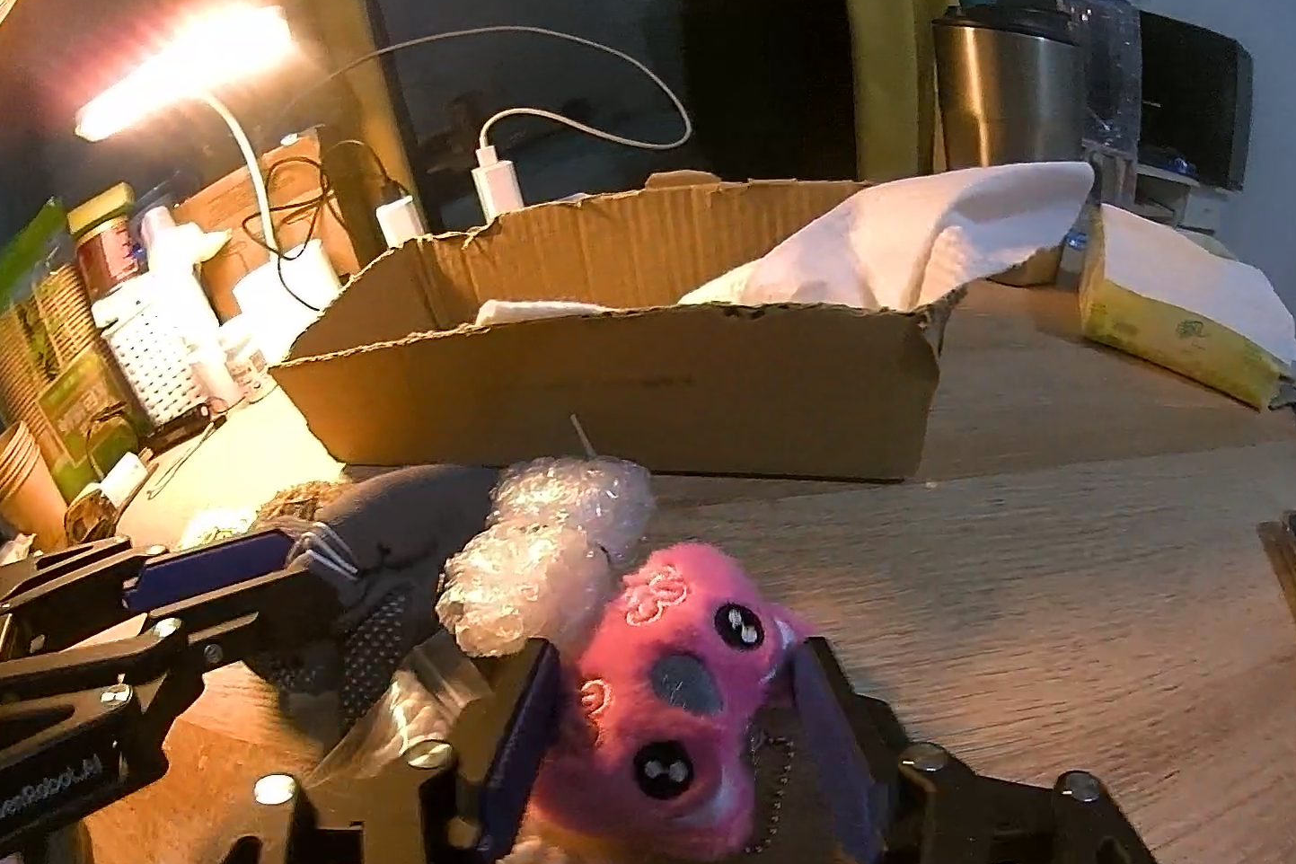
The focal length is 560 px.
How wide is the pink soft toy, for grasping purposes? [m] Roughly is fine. 0.04
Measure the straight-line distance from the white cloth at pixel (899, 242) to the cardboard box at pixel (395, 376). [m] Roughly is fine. 0.17
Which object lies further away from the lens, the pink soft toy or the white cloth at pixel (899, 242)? white cloth
